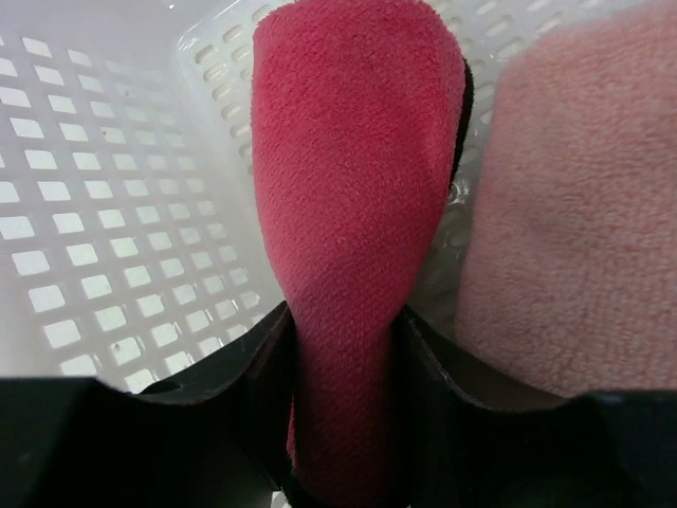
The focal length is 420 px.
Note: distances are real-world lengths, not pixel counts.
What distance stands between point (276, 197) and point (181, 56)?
4.51 inches

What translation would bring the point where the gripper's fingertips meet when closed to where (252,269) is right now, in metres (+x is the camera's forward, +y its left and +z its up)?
(0.032, 0.040, 0.014)

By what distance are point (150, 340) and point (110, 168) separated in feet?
0.20

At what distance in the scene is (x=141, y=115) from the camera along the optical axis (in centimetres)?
15.7

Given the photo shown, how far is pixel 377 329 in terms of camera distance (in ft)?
0.39

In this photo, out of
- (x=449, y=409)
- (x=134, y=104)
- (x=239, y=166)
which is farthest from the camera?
(x=239, y=166)

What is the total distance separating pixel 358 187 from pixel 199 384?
6.3 centimetres

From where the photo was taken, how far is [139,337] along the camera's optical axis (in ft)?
0.42

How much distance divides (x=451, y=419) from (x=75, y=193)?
0.12 meters

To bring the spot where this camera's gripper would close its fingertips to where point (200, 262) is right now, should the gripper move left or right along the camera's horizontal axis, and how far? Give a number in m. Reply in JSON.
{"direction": "left", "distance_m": 0.055}

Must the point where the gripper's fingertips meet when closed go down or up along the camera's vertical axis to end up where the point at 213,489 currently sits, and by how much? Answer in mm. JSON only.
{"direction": "down", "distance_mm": 20}

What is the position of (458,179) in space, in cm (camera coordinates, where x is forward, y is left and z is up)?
(16.7, -4.5, 3.3)

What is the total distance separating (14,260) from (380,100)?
103 mm

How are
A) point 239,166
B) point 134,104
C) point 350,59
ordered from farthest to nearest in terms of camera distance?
point 239,166, point 134,104, point 350,59

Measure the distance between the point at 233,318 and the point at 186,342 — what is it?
25 mm

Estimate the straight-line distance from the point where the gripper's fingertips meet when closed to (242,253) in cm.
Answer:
5.7

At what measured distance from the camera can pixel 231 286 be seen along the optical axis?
0.17 meters

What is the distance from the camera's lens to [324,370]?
119 mm

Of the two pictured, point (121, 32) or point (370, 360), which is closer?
point (370, 360)

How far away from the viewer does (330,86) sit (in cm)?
11.0

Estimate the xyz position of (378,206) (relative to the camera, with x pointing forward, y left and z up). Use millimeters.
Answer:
(113, -8, 15)

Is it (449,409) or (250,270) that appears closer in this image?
(449,409)

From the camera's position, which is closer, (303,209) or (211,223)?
(303,209)

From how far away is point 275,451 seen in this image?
0.11m

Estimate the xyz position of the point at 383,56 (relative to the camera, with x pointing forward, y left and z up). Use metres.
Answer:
(0.111, -0.010, 0.054)

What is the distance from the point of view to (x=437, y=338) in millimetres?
109

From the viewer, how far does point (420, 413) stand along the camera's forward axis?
3.95 inches
